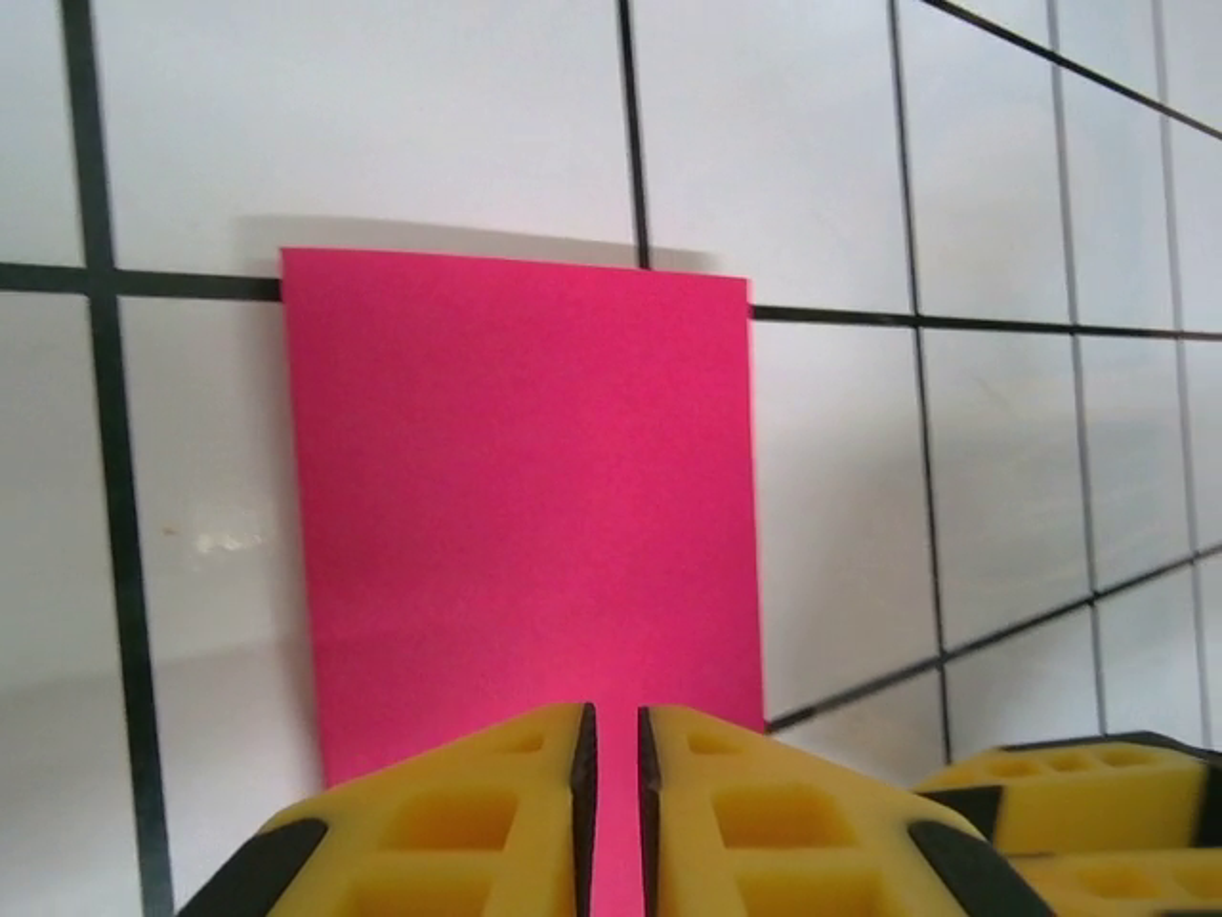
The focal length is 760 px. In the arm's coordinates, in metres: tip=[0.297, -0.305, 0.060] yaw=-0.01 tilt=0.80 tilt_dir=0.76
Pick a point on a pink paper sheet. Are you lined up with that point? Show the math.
Pink paper sheet: at (524, 434)
Where the gripper would land if lowered vertically: (448, 668)
Gap right in the image ≈ 0.015 m
Gap up in the image ≈ 0.043 m
Image right, in the arm's axes = (cos(yaw), sin(yaw)) = (cos(-0.01), sin(-0.01)) = (1.000, -0.010)
Image up, in the arm's axes = (-sin(yaw), cos(yaw)) = (0.010, 1.000)
Move = gap right × image right + gap up × image up = 0.015 × (1.000, -0.010) + 0.043 × (0.010, 1.000) = (0.015, 0.043) m
New position = tip + move = (0.297, -0.305) + (0.015, 0.043) = (0.312, -0.262) m
Distance to move = √(0.015² + 0.043²) = 0.046 m
Lined up (within 0.02 m)? 0.046 ≥ 0.02, so no
